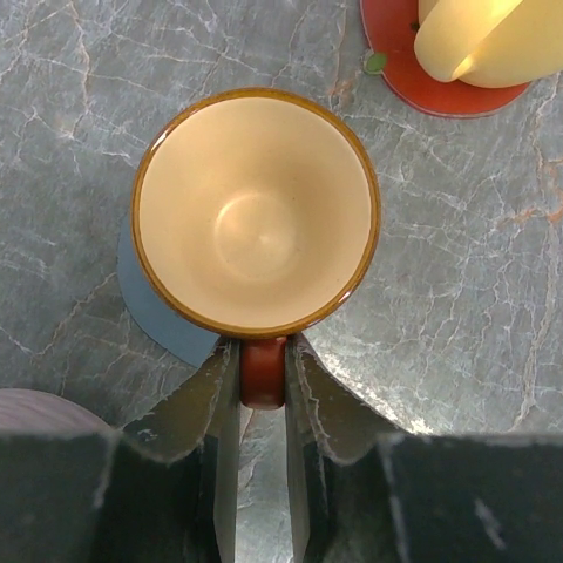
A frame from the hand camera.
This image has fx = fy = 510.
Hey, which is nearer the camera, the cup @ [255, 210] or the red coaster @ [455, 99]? The cup is in front.
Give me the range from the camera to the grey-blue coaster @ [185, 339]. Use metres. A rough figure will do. The grey-blue coaster @ [185, 339] sits about 0.19 m away.
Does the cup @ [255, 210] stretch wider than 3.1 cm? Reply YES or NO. YES.
